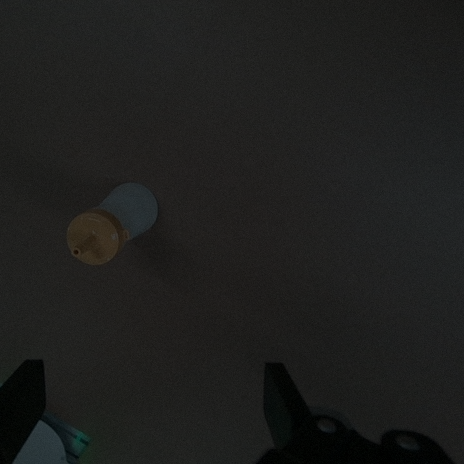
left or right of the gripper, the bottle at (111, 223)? left
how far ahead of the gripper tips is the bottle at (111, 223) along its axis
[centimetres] 19.7 cm
